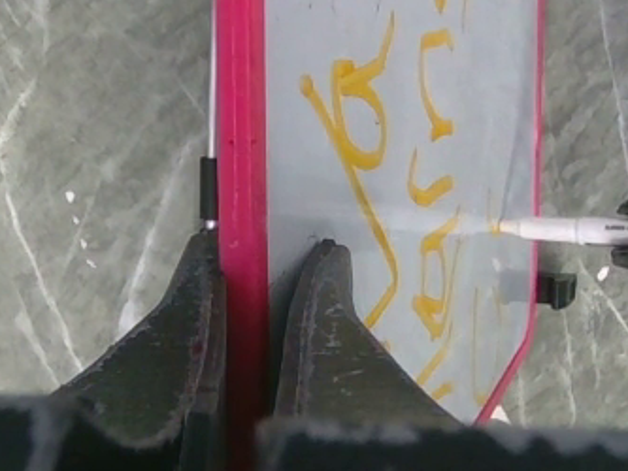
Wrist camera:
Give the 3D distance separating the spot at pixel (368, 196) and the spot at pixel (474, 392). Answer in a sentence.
distance from the spot at pixel (368, 196) to the spot at pixel (474, 392) is roughly 13.3 cm
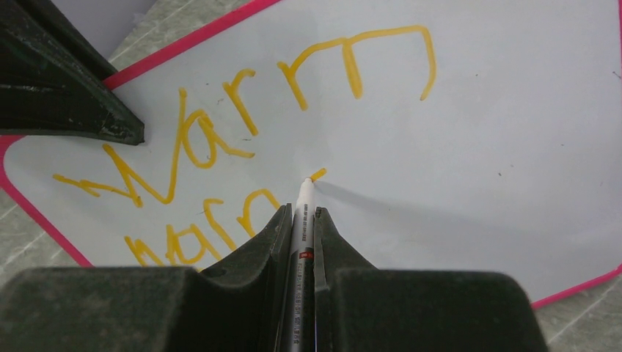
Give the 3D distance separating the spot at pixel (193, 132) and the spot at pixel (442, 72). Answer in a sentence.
distance from the spot at pixel (193, 132) to the spot at pixel (442, 72) is roughly 13.8 cm
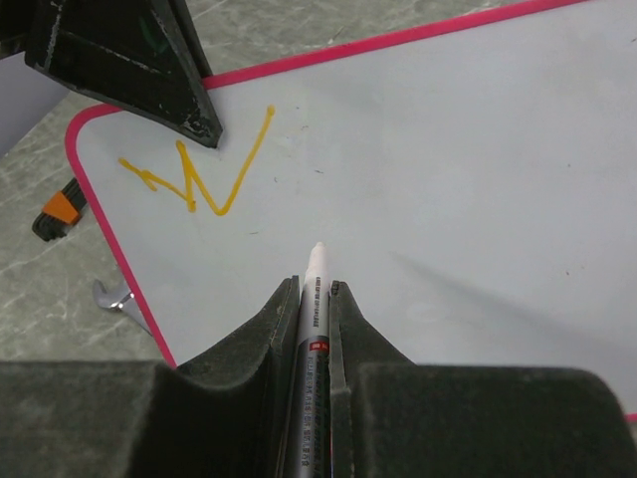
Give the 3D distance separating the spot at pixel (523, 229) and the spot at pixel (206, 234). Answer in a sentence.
distance from the spot at pixel (523, 229) to the spot at pixel (206, 234) is roughly 18.2 cm
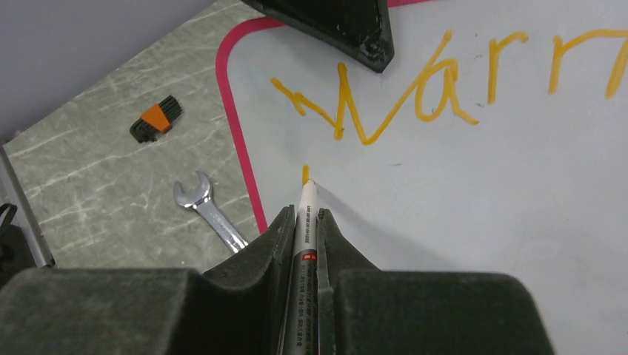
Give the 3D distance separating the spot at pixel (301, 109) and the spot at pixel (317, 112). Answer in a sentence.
distance from the spot at pixel (301, 109) to the spot at pixel (317, 112) is roughly 1.0 cm
